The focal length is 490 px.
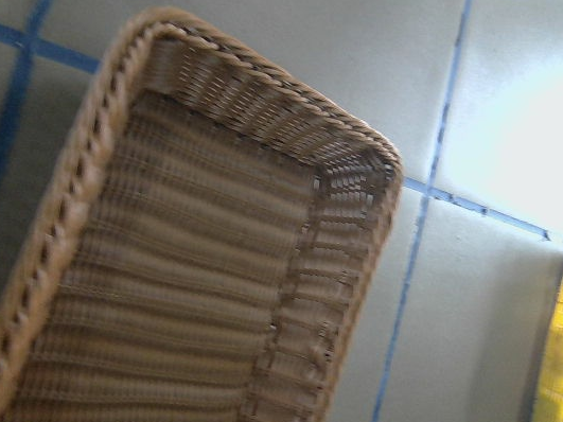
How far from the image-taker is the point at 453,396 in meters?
0.610

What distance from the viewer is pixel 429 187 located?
21.17 inches

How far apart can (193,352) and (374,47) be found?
1.034 feet

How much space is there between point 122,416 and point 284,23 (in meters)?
0.315

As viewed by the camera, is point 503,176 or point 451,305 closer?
point 451,305

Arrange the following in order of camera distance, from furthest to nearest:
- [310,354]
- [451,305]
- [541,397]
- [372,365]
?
[541,397], [451,305], [372,365], [310,354]

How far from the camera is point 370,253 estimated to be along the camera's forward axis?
1.274 ft

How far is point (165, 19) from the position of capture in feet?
0.870

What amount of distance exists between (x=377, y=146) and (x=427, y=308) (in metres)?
0.258

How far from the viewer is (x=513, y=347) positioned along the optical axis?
700 mm

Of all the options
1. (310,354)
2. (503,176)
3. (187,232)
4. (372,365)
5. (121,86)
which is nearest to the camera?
(121,86)

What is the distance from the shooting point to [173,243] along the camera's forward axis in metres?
0.343

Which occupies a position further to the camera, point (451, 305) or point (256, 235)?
point (451, 305)

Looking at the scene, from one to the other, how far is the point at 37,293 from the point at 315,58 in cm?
28.7

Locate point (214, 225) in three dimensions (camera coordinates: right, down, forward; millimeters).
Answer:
(-49, 11, 363)

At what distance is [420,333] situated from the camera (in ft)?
1.817

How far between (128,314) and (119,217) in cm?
6.5

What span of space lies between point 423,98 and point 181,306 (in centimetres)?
33.2

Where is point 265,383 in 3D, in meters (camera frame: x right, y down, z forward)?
(-0.013, 0.136, 0.388)

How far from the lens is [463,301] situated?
0.604 m

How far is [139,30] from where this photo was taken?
25.7 cm

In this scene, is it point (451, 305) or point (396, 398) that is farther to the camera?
point (451, 305)

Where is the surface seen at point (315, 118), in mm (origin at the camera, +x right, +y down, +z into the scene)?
(24, -66, 350)
